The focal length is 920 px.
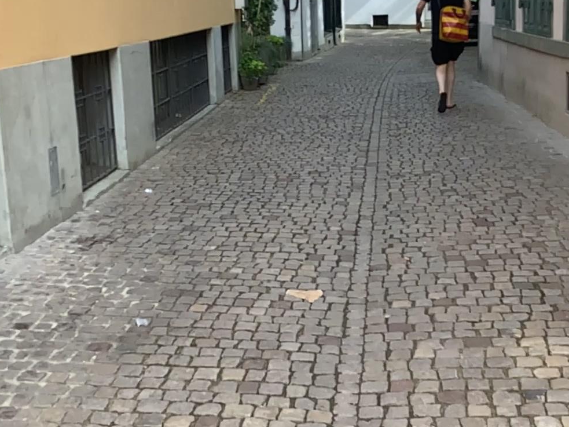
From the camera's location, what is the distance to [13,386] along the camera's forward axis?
3.52 m

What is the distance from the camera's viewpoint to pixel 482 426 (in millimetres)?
3127

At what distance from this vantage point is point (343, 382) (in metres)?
3.53

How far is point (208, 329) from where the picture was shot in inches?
161

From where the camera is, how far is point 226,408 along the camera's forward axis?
10.9 ft

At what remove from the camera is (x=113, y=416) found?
10.8 feet

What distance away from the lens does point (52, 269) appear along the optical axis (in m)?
4.91

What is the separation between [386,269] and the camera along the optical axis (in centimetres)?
486
